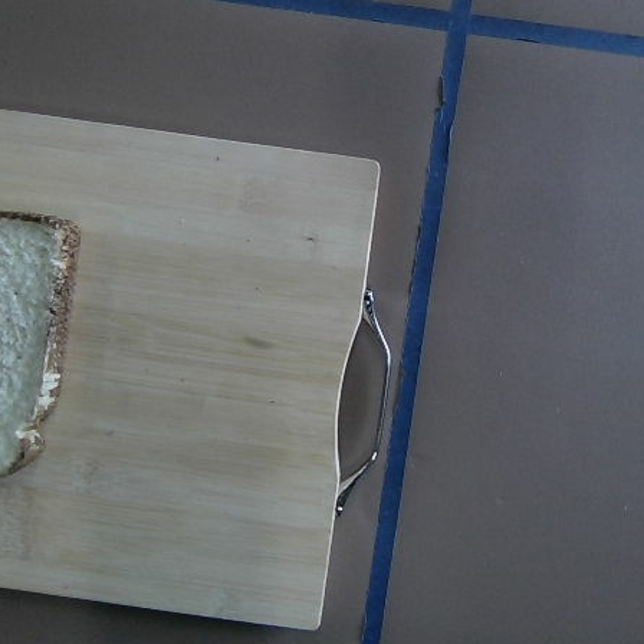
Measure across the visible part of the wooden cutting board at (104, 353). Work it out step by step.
Real size ≈ 24.8 cm
Edges: (72, 596), (134, 129)
Apparent size = √((134 - 72)² + (596 - 129)²) = 471 px
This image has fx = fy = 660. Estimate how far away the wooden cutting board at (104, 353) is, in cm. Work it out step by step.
Distance = focal length · real size / apparent size = 660 · 24.8 / 471 = 34.8 cm
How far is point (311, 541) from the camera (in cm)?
34.9
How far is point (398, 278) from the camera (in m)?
0.354
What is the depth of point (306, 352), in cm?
34.5
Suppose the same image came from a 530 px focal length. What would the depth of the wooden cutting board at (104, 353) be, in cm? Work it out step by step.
Distance = focal length · real size / apparent size = 530 · 24.8 / 471 = 27.9 cm
